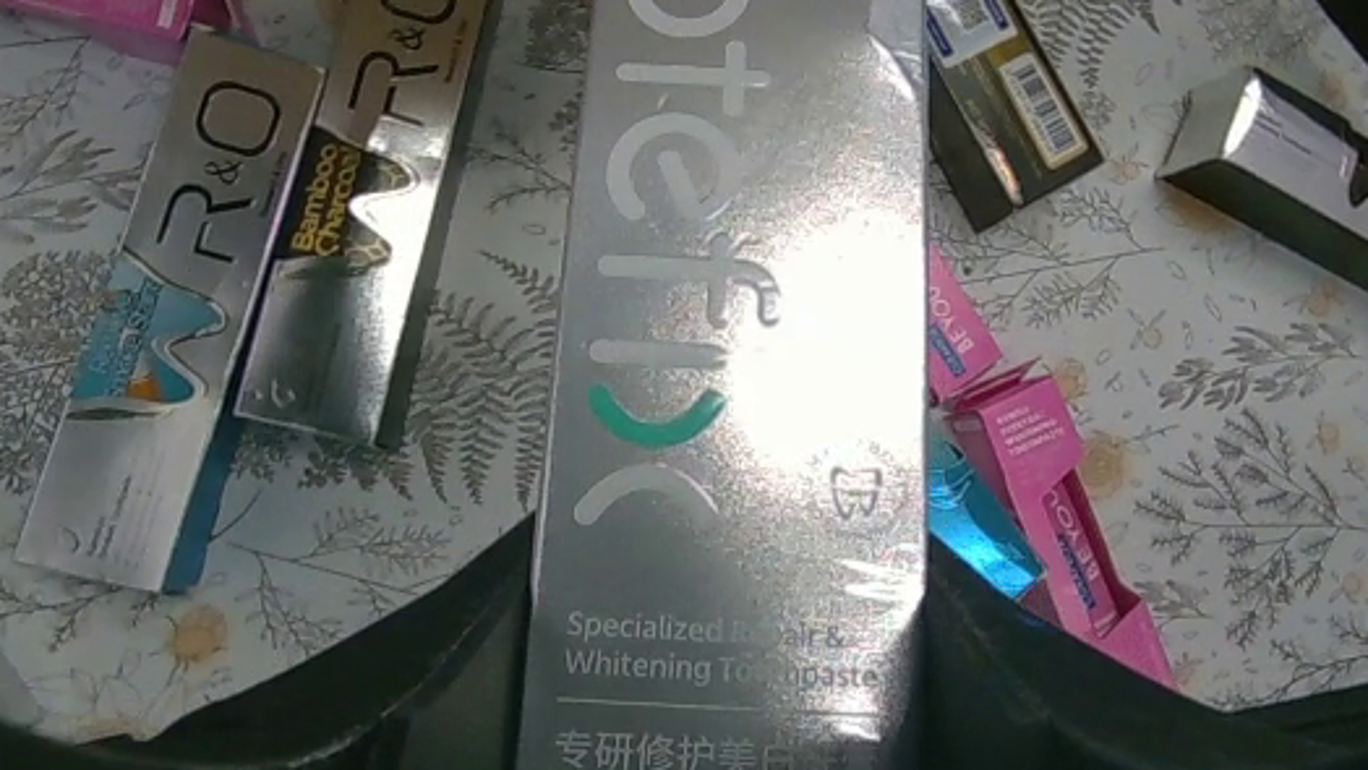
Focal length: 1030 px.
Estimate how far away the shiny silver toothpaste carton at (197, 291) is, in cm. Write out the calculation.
True size ≈ 18.3 cm
Opposite edges: (101, 581), (276, 56)
Size in pixels = √((276 − 101)² + (581 − 56)²) = 553 px
Depth = focal length × true size ÷ size in pixels = 1030 × 18.3 ÷ 553 = 34.1 cm
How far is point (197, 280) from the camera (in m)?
0.337
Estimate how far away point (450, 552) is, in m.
0.385
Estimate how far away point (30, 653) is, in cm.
35.4
